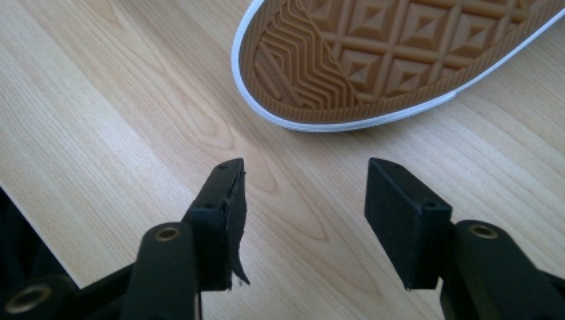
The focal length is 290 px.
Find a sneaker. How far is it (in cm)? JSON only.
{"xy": [345, 64], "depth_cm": 13.6}
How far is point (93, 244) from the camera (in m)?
0.167
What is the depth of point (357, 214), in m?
0.163
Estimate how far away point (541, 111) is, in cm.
16.8
